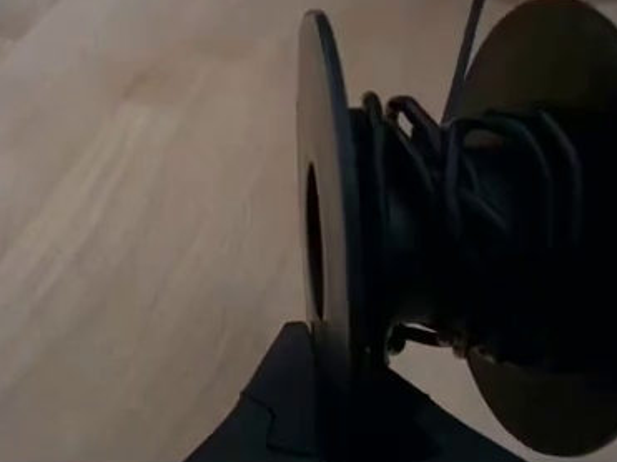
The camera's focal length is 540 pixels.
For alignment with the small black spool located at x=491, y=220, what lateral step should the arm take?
right by 2.1 centimetres
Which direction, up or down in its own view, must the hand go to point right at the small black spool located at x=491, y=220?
up
